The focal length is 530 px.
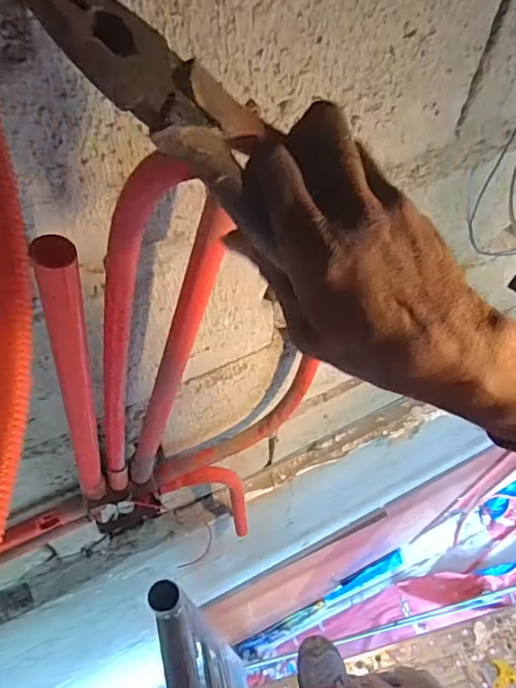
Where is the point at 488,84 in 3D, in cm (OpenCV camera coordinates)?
(21.9, -24.3, 51.6)

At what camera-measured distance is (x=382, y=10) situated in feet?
1.325

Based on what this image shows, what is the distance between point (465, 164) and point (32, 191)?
1.468ft

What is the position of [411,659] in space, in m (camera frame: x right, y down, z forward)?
(0.429, 0.887, 1.386)

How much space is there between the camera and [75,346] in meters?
0.400

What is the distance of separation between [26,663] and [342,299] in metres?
1.419

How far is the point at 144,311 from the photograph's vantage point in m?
0.540

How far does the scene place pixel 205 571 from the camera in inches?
56.99

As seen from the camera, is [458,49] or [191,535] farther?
[191,535]

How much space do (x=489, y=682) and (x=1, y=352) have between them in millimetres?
1599

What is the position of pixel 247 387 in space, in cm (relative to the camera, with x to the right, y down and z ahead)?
(-1.4, 6.3, 76.0)

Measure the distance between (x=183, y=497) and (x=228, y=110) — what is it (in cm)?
85.9

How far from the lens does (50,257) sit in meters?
0.324

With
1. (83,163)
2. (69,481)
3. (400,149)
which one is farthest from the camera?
(69,481)

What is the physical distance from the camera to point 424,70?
1.515 feet

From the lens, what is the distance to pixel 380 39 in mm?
420

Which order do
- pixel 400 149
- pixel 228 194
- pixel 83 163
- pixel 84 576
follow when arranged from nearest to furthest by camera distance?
pixel 228 194 → pixel 83 163 → pixel 400 149 → pixel 84 576

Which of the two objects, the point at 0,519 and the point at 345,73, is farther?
the point at 345,73

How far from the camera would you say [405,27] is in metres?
0.423

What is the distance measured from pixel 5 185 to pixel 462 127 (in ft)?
1.501

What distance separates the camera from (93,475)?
647 mm

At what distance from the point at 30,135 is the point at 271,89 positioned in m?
0.169

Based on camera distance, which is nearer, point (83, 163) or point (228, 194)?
point (228, 194)
